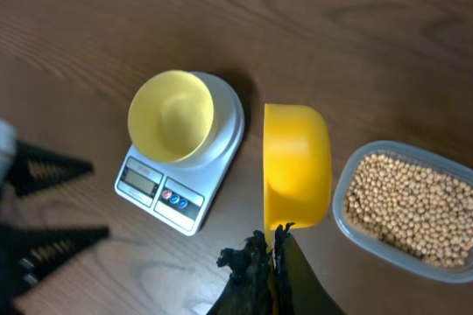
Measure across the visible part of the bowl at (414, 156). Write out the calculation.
Actual size ~ 12.3 cm
Opposite edges: (398, 265), (442, 156)
Apparent size = sqrt((442 - 398)**2 + (265 - 156)**2) = 118 px
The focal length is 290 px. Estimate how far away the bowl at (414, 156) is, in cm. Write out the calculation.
Distance from the camera = focal length * actual size / apparent size = 290 * 12.3 / 118 = 30.2 cm
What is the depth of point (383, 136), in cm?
37.9
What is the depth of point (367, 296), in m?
0.353
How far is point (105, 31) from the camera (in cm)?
50.4
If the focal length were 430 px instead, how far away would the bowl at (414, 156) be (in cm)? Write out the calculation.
Distance from the camera = focal length * actual size / apparent size = 430 * 12.3 / 118 = 44.8 cm
